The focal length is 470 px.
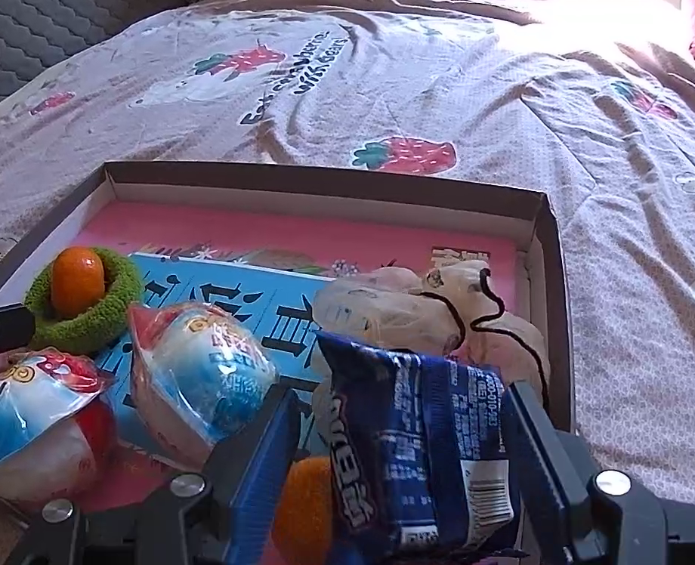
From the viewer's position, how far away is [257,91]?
0.424 meters

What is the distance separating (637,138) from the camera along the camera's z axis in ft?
1.027

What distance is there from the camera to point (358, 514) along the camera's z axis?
103mm

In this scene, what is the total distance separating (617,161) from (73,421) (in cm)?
37.1

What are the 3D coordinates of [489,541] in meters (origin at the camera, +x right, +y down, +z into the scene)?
(0.034, 0.066, 0.101)

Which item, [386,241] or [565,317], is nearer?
[565,317]

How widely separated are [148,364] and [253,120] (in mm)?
296

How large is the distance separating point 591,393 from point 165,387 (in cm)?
16.4

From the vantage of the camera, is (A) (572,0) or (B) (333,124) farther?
(A) (572,0)

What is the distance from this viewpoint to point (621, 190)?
277mm

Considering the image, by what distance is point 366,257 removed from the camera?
24.5cm

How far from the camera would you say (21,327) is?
168 millimetres

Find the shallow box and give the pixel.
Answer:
(548, 275)

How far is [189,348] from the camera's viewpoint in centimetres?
14.1

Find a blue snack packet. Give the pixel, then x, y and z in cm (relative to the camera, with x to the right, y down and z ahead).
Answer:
(424, 449), at (1.8, 4.0, 10.5)

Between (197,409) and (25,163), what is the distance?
1.370 feet

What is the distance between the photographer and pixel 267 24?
0.620 m

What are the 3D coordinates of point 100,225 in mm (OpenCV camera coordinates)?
(-176, -39, 293)
